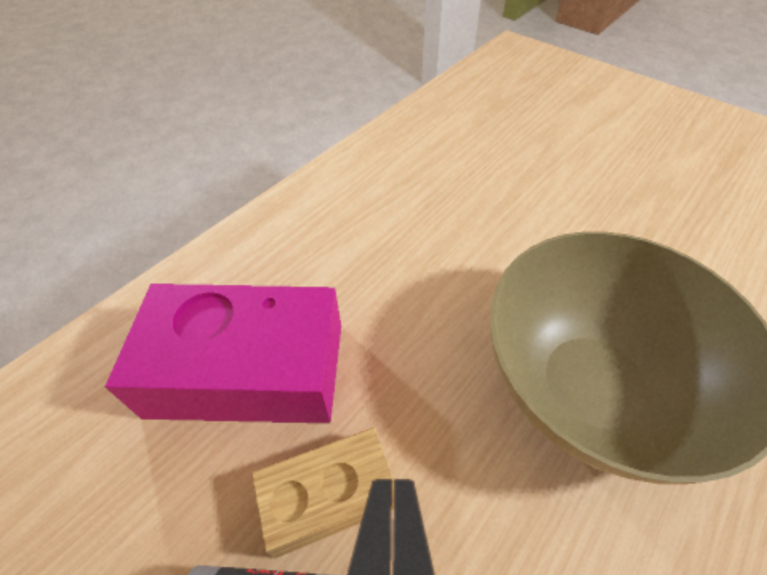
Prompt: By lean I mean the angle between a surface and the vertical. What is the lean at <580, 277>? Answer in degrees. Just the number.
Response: 31

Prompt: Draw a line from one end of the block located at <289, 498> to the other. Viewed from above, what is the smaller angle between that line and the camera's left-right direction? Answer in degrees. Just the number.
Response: 20

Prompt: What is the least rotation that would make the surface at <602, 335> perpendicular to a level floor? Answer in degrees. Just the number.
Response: 75

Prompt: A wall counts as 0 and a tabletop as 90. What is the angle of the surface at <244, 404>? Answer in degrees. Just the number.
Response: 0

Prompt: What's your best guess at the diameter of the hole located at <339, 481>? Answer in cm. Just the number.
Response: 2.4

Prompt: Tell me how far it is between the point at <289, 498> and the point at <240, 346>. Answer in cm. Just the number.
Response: 10.7

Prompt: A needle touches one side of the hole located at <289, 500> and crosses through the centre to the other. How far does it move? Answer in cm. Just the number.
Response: 2.4

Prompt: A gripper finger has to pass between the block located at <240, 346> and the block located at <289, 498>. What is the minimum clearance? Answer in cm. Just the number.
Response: 2.4

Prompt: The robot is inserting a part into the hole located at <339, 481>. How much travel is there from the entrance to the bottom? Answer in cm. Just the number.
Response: 0.7

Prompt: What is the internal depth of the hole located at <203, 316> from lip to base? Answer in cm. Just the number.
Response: 0.6

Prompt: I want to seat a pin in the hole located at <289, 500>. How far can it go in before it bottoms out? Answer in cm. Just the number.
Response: 0.6

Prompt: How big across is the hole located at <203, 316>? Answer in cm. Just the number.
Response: 4.4

